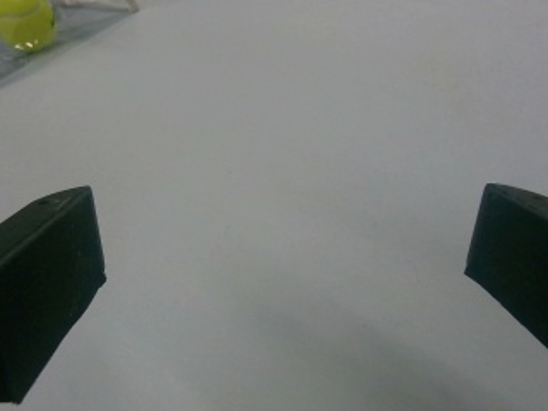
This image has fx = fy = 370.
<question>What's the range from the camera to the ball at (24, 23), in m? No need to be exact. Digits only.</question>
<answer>0.39</answer>
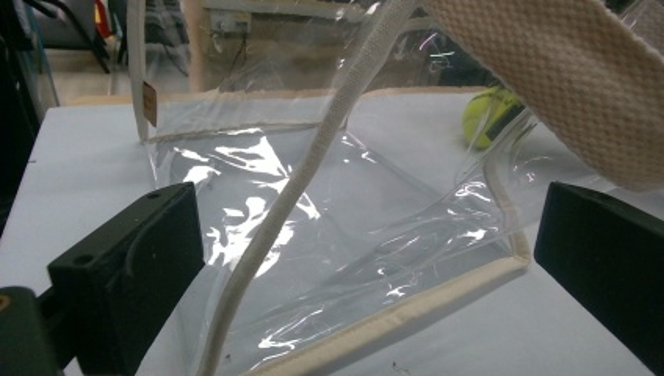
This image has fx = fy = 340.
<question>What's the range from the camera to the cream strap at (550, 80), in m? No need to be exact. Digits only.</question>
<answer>0.06</answer>
